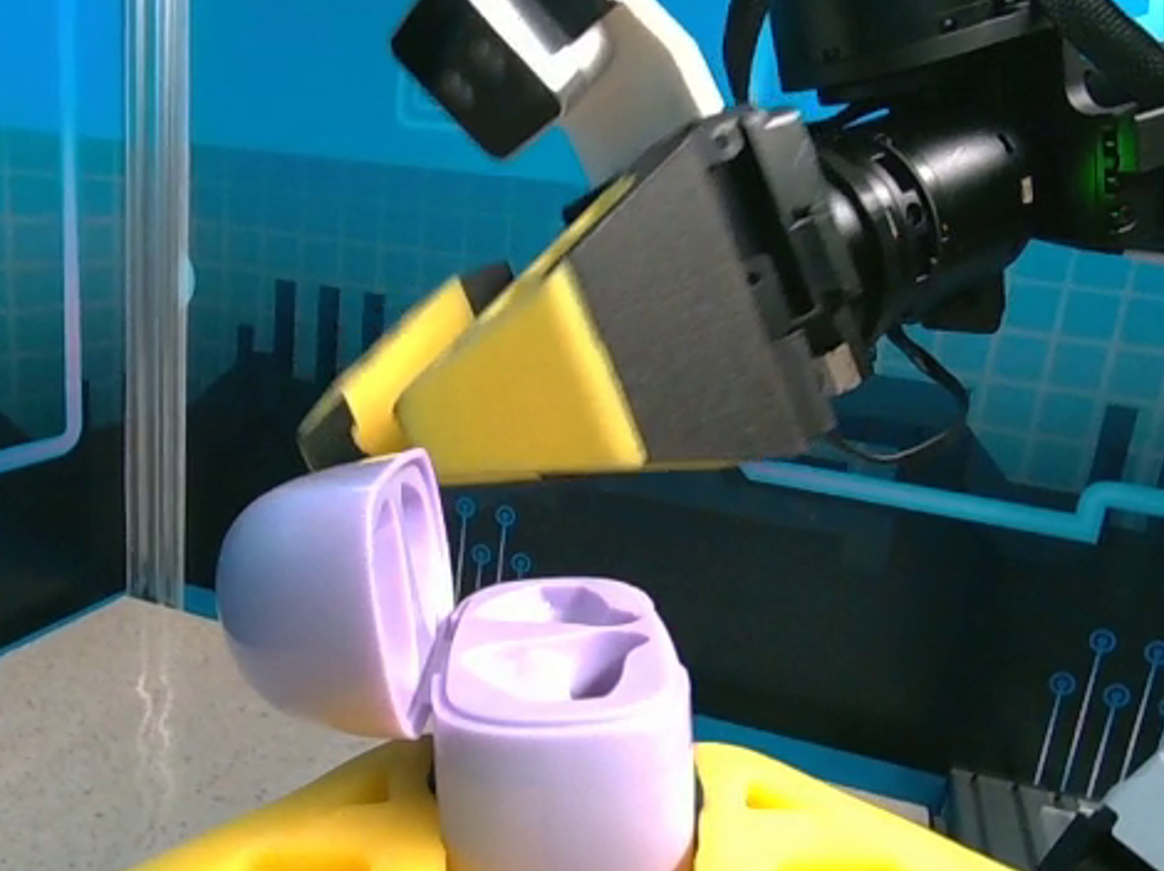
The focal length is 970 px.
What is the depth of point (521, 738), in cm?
6.6
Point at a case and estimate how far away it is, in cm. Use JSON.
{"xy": [546, 686], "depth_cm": 7.3}
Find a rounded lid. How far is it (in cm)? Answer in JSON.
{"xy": [338, 582], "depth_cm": 7.5}
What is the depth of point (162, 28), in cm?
79.6
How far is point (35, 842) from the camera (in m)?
0.557
